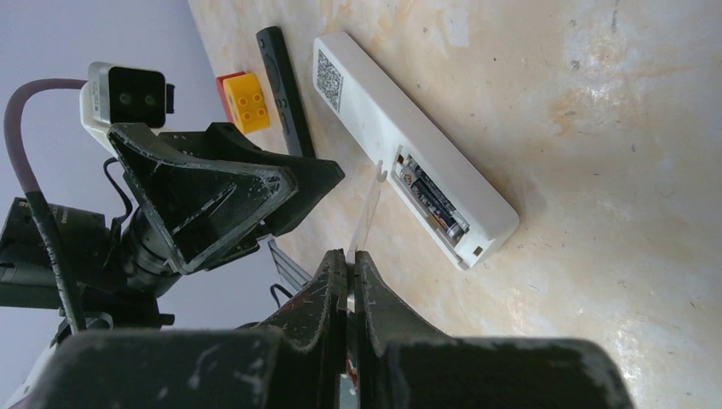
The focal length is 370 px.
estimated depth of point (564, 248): 5.5 in
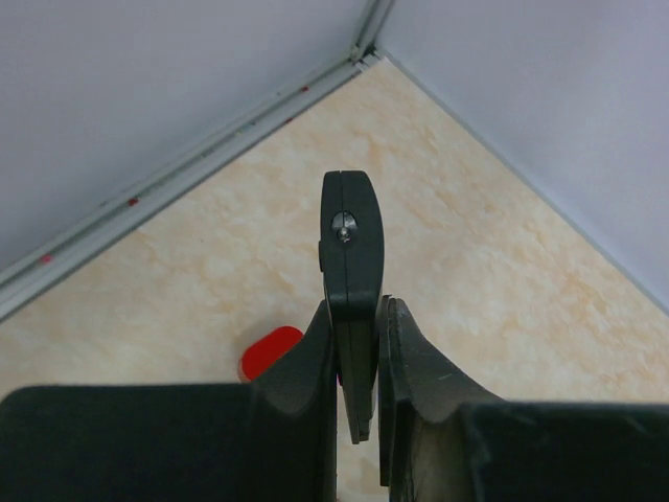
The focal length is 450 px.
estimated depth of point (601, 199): 24.4 in
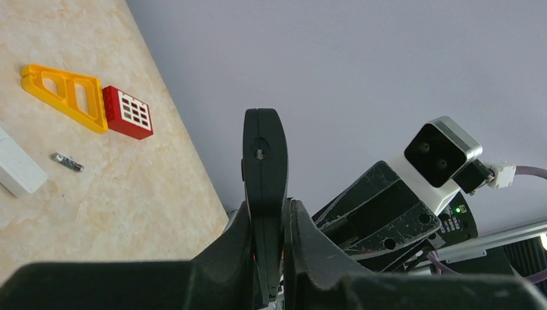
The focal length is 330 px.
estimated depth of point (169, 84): 33.7 in
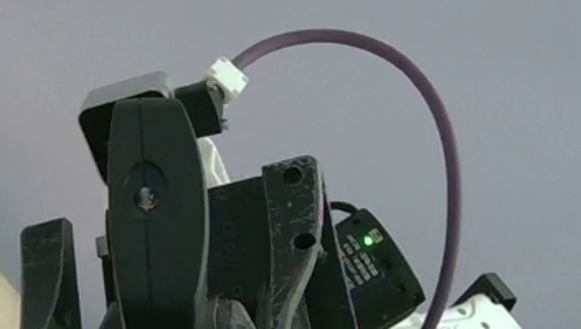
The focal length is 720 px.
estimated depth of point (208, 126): 12.4 in
